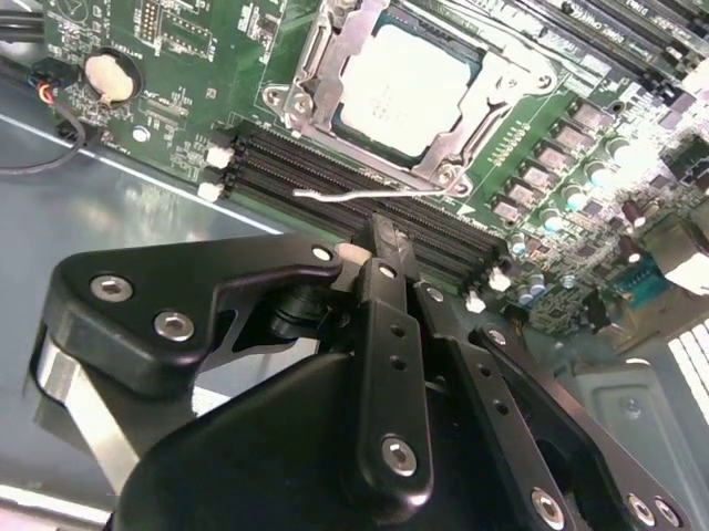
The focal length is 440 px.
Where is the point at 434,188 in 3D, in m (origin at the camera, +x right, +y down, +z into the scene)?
(0.039, -0.036, 0.208)

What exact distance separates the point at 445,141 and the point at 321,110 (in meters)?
0.05

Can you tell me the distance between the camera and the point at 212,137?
0.612 ft

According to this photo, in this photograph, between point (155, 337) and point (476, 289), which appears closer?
point (155, 337)

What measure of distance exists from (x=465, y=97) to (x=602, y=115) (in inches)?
2.13

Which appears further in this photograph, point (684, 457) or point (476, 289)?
point (476, 289)

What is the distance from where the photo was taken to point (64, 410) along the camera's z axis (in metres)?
0.07

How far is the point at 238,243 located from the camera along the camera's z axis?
3.85 inches

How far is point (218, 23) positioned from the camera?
0.17 meters

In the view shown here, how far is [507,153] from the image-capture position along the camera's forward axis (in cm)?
19.4

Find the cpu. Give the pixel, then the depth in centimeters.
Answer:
(406, 84), 17.2 centimeters

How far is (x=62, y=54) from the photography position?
18.8 cm

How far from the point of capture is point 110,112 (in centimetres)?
20.4

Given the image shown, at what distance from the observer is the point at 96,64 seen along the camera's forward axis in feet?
0.60

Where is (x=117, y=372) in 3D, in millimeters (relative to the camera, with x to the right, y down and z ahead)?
(-36, 17, 66)

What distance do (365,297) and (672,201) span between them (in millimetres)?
178

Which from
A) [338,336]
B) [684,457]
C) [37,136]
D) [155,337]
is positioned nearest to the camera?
[155,337]

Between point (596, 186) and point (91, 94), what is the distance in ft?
0.77
